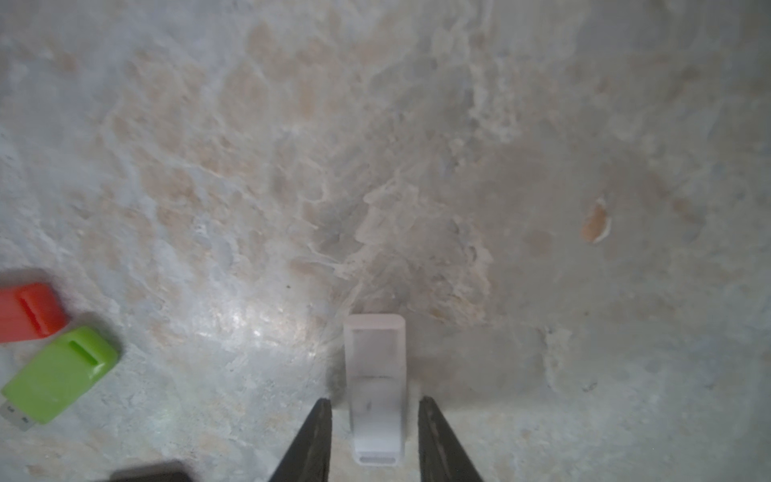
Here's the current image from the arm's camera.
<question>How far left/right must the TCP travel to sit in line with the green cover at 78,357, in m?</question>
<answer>About 0.101 metres to the left, I think.</answer>
